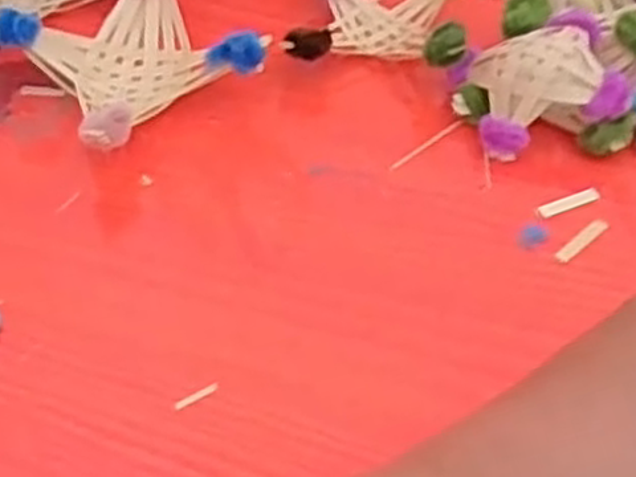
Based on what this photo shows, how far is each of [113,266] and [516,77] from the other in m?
0.162

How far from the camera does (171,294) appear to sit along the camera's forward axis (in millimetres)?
330

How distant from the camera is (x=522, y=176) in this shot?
0.373 meters

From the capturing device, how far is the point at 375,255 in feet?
1.128

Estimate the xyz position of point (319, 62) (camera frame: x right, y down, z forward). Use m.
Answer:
(0.000, -0.074, 0.420)

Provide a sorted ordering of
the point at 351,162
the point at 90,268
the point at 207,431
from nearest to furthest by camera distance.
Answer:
the point at 207,431
the point at 90,268
the point at 351,162

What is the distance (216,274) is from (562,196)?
12.8cm

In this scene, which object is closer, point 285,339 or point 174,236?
point 285,339

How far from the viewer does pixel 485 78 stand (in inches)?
15.05

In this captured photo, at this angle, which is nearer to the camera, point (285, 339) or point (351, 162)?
point (285, 339)

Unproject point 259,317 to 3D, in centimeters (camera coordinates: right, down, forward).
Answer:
(-2.0, 2.6, 32.4)

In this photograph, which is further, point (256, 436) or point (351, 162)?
point (351, 162)

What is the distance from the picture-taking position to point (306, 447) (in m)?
0.290

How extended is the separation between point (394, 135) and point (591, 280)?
0.309ft

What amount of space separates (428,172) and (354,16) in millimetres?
97

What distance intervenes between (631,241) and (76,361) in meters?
0.194

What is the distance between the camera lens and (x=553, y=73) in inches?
14.66

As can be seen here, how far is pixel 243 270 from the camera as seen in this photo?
1.113 ft

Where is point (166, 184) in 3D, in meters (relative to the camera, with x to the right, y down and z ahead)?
(-0.057, -0.020, 0.368)

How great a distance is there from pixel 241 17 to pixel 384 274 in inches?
6.28

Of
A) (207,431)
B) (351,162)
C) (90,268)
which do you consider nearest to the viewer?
(207,431)

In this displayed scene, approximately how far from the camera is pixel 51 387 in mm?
301

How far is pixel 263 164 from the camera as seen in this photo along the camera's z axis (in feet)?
1.229
